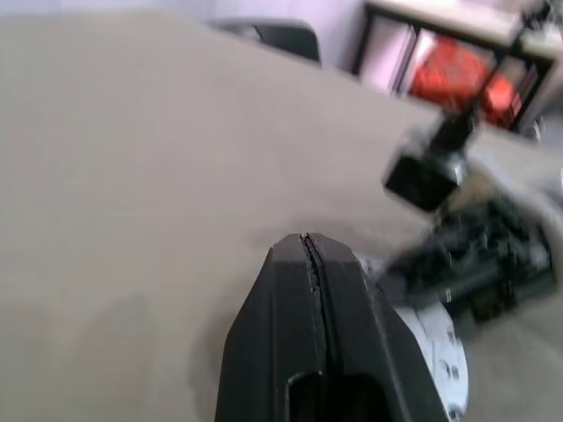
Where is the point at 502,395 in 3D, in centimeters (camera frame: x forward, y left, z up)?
(21.3, -11.5, -9.6)

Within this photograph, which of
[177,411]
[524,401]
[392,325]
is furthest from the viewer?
[524,401]

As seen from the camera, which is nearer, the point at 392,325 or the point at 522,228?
the point at 392,325

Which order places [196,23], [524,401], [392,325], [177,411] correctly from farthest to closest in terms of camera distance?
[196,23] → [524,401] → [177,411] → [392,325]

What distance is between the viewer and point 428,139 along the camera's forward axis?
0.237 meters

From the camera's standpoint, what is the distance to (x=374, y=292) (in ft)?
0.238

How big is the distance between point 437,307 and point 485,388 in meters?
0.057

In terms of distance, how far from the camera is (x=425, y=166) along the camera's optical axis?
0.225m

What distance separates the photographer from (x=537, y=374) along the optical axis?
0.229m

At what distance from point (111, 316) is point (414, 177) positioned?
0.178 metres

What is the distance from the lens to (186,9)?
820 millimetres

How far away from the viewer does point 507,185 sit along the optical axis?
0.739ft

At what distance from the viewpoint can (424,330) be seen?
0.192 metres

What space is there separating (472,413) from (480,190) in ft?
0.378

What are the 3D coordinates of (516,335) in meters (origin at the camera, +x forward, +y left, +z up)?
(0.251, -0.144, -0.076)

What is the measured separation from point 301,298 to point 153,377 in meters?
0.140

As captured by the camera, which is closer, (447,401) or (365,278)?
(365,278)

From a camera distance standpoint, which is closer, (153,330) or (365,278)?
(365,278)

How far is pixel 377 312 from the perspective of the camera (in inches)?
2.67

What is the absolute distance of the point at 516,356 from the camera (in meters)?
0.237

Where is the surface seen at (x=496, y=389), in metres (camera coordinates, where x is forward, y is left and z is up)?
(0.215, -0.112, -0.094)

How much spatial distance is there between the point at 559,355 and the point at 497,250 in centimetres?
10.1
